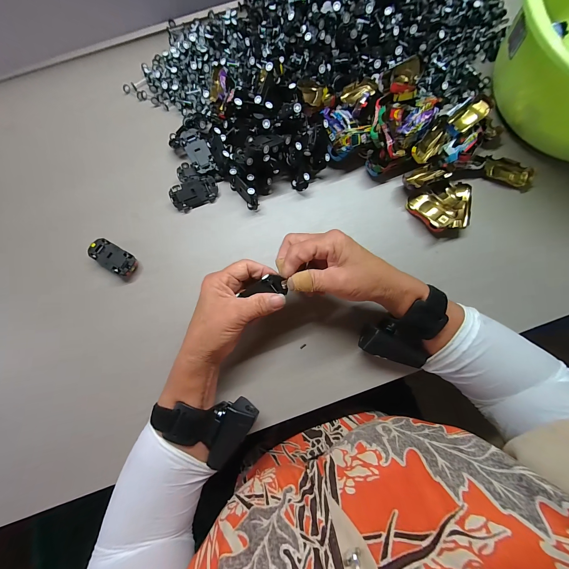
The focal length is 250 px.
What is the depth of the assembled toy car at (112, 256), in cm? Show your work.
Edge pixels: (90, 244), (135, 271)
Real size ≈ 7.0 cm
Apparent size = √((135 − 90)² + (271 − 244)²) = 52 px
Distance from the camera = focal length × real size ÷ apparent size = 250 × 7.0 ÷ 52 = 33.7 cm
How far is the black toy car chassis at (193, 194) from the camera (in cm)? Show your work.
Edge pixels: (171, 202), (217, 185)
Real size ≈ 6.7 cm
Apparent size = √((217 − 171)² + (202 − 185)²) = 49 px
Distance from the camera = focal length × real size ÷ apparent size = 250 × 6.7 ÷ 49 = 34.2 cm
